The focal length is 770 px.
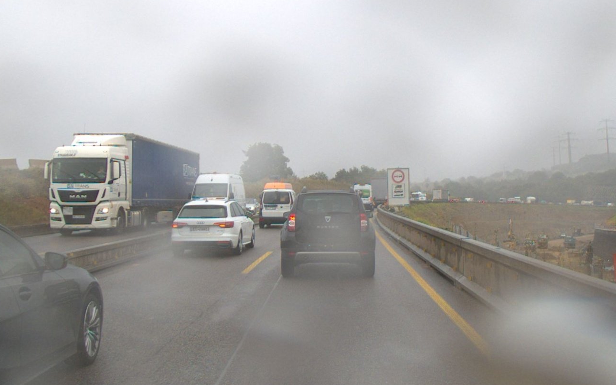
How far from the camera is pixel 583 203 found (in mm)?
7455

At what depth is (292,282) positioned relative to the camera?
46.0 feet

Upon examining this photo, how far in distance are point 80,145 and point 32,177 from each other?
98.8ft

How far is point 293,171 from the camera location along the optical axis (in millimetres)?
14009

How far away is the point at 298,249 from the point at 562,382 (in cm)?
812

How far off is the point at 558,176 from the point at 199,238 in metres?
13.0

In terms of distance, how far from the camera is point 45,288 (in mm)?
5957

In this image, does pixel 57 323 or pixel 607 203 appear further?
pixel 607 203

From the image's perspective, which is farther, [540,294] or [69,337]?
[540,294]

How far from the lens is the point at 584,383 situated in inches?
280

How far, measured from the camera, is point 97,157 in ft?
104

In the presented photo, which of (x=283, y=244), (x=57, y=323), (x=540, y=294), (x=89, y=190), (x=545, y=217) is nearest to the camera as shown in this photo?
(x=57, y=323)

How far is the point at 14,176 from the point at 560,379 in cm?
5213

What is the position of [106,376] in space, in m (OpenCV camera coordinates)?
(-1.78, 1.55, 6.90)

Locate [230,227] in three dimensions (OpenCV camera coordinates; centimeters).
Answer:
(-195, 84, 1951)

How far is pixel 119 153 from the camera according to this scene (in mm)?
32050

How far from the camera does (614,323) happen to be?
6.04m

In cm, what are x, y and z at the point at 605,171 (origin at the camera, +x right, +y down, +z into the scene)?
(291, -20, 743)

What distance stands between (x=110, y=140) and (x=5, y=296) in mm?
28582

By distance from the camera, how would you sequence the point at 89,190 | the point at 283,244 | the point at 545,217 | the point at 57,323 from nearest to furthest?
1. the point at 57,323
2. the point at 545,217
3. the point at 283,244
4. the point at 89,190

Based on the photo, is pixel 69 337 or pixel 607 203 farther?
pixel 607 203

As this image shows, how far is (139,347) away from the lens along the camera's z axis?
8.13 meters

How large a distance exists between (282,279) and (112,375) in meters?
7.19
